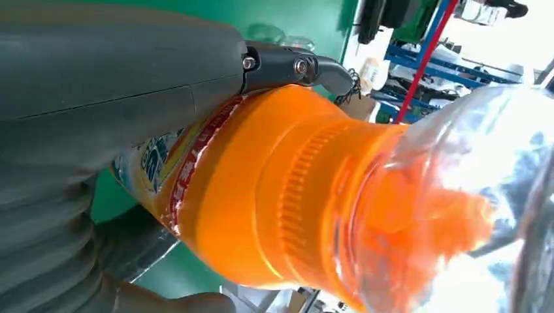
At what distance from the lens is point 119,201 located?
1.082ft
